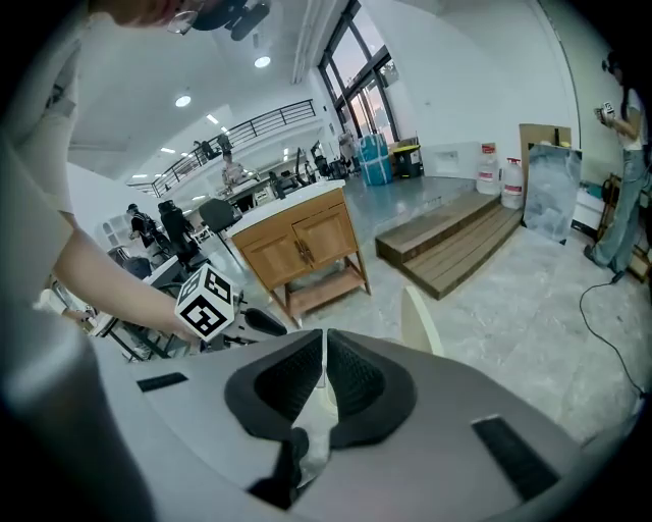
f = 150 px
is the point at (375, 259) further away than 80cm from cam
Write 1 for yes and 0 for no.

1

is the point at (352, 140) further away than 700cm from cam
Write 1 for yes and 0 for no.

0

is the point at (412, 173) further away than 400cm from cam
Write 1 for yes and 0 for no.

0

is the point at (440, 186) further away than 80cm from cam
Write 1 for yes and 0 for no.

1

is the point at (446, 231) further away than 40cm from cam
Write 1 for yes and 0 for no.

1

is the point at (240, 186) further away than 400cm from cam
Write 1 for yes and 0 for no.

0

